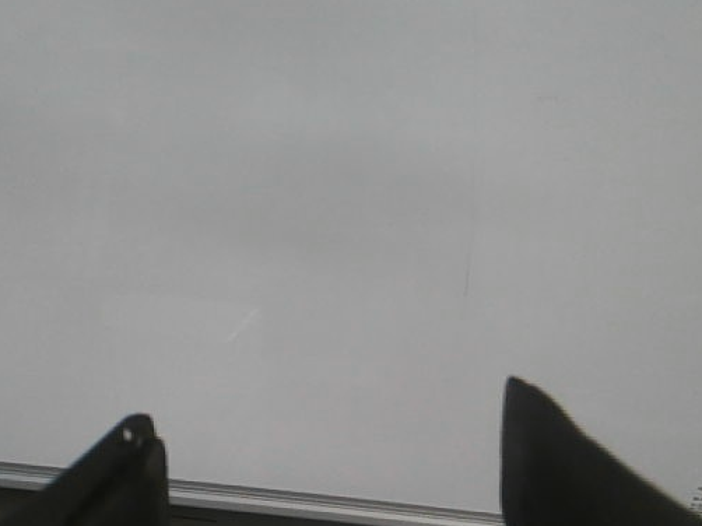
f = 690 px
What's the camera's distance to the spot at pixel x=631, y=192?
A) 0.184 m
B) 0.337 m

B

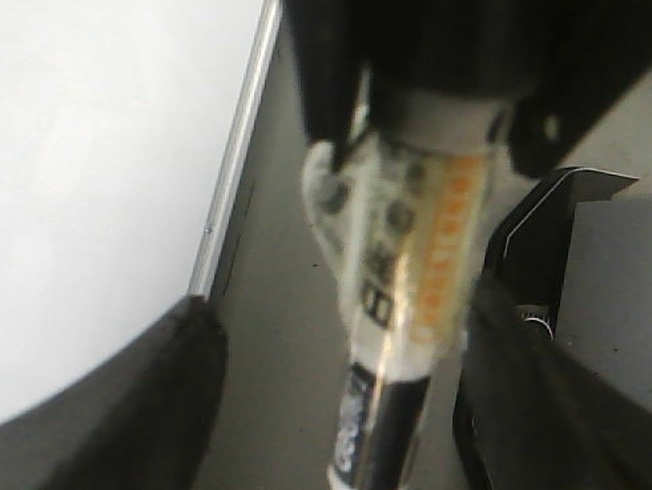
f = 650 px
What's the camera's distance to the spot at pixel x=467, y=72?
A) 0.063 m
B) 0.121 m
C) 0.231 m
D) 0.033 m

A

